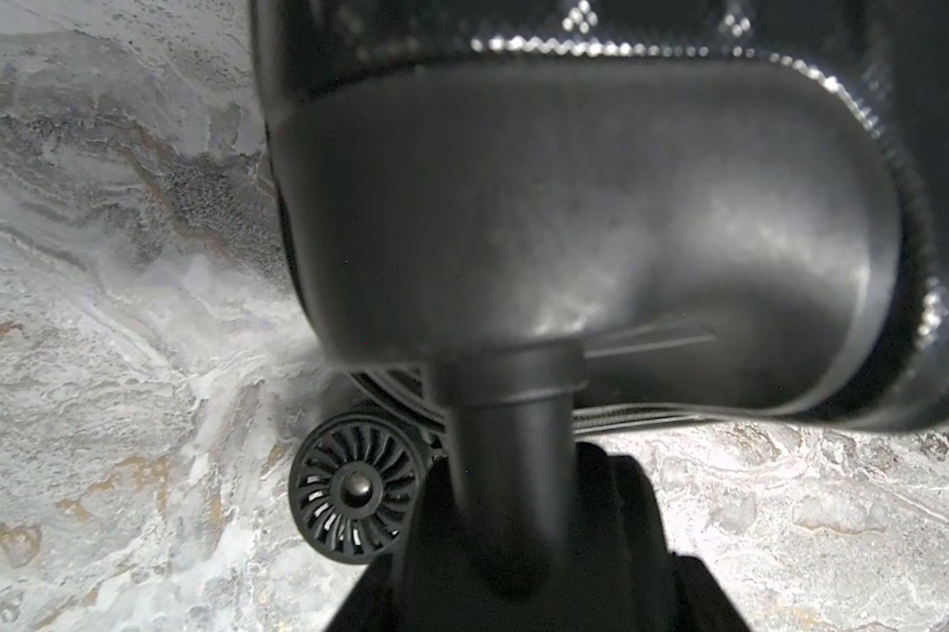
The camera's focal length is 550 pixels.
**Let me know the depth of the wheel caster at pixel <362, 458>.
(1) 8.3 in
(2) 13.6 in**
1

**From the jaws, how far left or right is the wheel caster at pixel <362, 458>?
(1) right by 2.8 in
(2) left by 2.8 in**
2

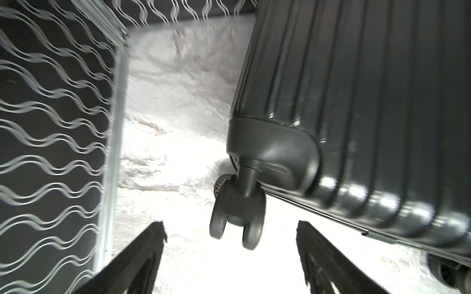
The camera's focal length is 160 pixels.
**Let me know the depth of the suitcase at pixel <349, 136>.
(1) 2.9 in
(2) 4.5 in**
2

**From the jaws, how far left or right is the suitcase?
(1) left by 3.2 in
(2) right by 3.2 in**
2

